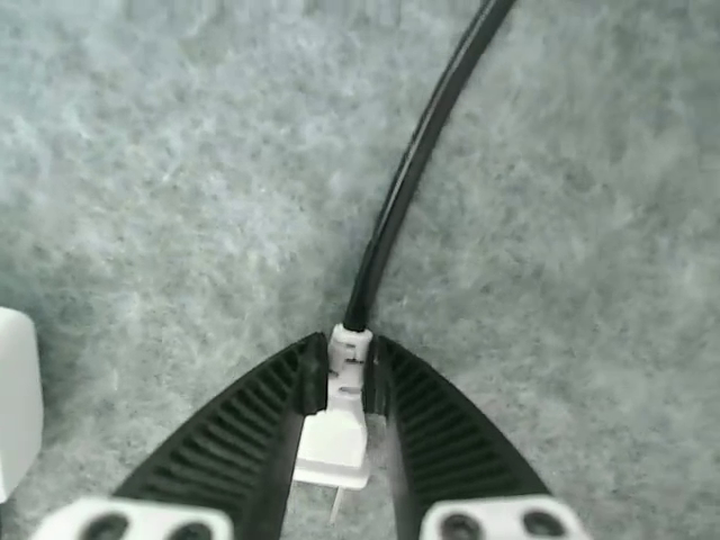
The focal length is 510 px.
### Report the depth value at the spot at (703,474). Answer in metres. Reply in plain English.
Estimated at 0.139 meters.

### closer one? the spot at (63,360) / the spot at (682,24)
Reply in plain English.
Should be the spot at (682,24).

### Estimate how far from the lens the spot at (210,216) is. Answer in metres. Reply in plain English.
About 0.112 meters.

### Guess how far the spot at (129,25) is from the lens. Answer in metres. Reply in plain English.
Around 0.099 meters.

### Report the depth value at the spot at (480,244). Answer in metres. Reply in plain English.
It's roughly 0.115 meters from the lens.

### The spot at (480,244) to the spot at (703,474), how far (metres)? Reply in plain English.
Around 0.094 meters.

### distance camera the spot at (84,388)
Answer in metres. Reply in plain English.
0.128 meters, roughly.

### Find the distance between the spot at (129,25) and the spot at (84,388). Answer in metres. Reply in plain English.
The distance is about 0.086 meters.

